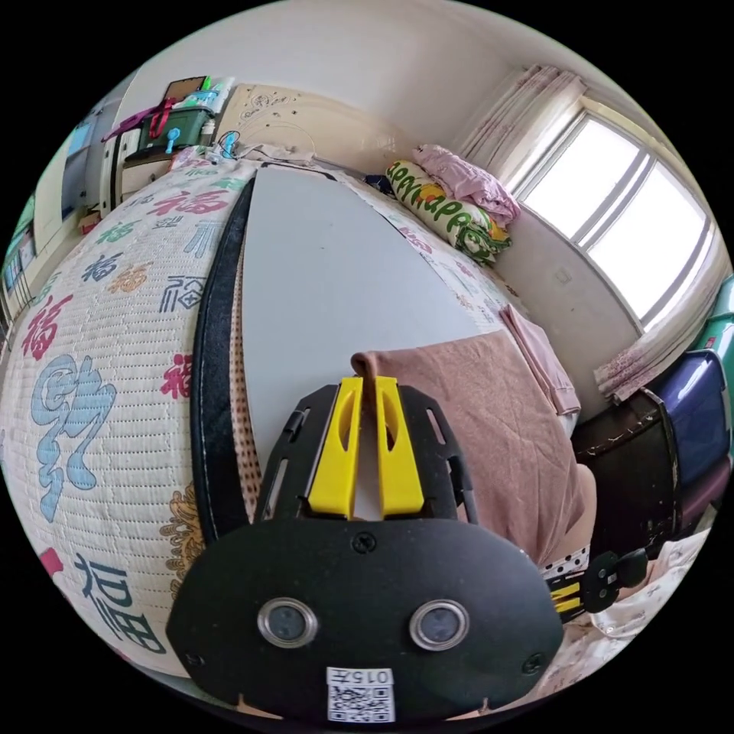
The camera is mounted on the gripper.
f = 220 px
Input: I want to know how far the point at (x=259, y=301) is from the camera. Give it in cm. A rough figure will do. Just the number.
Output: 32
Input: the point at (x=222, y=222) vs the point at (x=222, y=430), which is further away
Output: point at (x=222, y=222)
Input: Give me the depth of the point at (x=477, y=313). Give it in cm. A rough figure will do. Just the number.
Output: 80
Input: What's the range from the camera to the point at (x=221, y=245) (cm)? A rough figure will do. Just the number.
Output: 37
